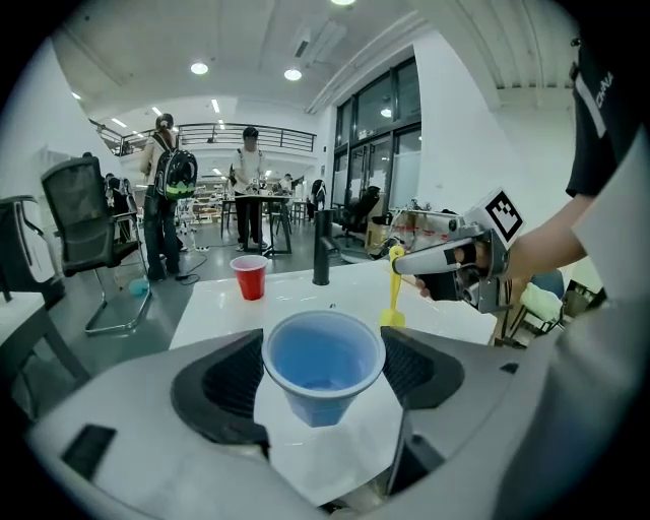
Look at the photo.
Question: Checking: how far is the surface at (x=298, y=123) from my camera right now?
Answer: The range from the camera to the surface at (x=298, y=123) is 4.997 metres.

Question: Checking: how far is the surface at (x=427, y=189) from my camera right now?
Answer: The range from the camera to the surface at (x=427, y=189) is 2.123 metres.

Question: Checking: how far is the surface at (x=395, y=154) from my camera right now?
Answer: The range from the camera to the surface at (x=395, y=154) is 2.917 metres.

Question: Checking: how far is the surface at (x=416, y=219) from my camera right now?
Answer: The range from the camera to the surface at (x=416, y=219) is 2.215 metres.

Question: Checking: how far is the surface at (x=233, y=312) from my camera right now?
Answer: The range from the camera to the surface at (x=233, y=312) is 0.262 metres.

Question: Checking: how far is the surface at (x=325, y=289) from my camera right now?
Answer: The range from the camera to the surface at (x=325, y=289) is 0.375 metres.

